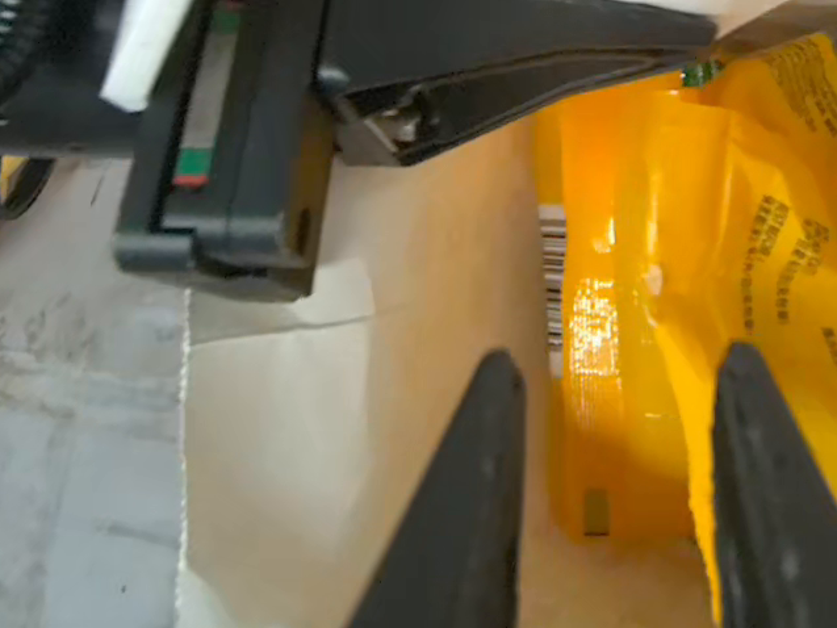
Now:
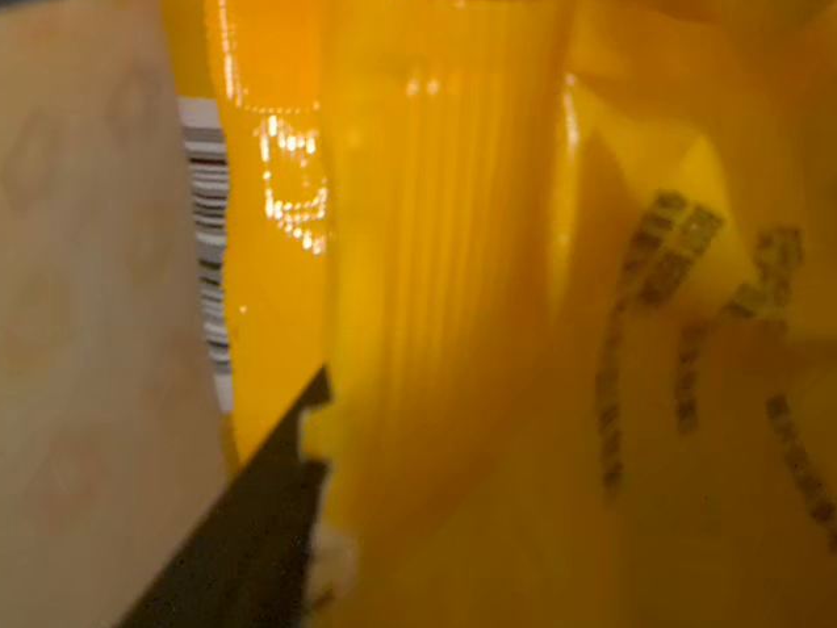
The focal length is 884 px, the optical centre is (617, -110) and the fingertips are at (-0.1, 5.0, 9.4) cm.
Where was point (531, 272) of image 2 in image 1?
[698, 229]
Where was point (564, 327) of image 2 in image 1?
[725, 251]
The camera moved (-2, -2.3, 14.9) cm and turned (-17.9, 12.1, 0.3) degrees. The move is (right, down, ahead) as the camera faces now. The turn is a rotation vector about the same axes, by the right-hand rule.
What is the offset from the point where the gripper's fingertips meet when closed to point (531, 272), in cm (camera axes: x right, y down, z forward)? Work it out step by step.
Match in image 1: (698, 229)
Lens distortion: small
Corrected for the turn = (698, 229) rotated by (17.9, -12.1, -0.3) degrees = (511, -63)
Parallax in y = -63 - 272 = -335 px
Pixels from centre = -63 - (-110) = 47 px
Depth = (focal length * move down - pixels from centre * move ahead) / parallax = (884 * (-2.3) - 47 * 14.9) / (-335) = (-2033.2 - 700.3) / (-335) = -2733.5 / (-335) = 8.2 cm
Right of the camera ~ -0.8 cm
Down from the camera ~ 3.3 cm
From the fingertips = (right, down, depth) - fingertips = (-0.8, 3.3, 8.2) - (-0.1, 5.0, 9.4) = (-0.7, -1.7, -1.2) cm
Between the fingers? no
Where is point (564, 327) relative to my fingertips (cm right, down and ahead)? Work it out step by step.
Match in image 1: (725, 251)
Lens distortion: small
Corrected for the turn = (725, 251) rotated by (17.9, -12.1, -0.3) degrees = (536, -45)
Parallax in y = -45 - 327 = -372 px
Pixels from centre = -45 - (-110) = 65 px
Depth = (focal length * move down - pixels from centre * move ahead) / parallax = (884 * (-2.3) - 65 * 14.9) / (-372) = (-2033.2 - 968.5) / (-372) = -3001.7 / (-372) = 8.1 cm
Right of the camera ~ -0.5 cm
Down from the camera ~ 3.7 cm
From the fingertips = (right, down, depth) - fingertips = (-0.5, 3.7, 8.1) - (-0.1, 5.0, 9.4) = (-0.4, -1.3, -1.3) cm
Between the fingers? maybe
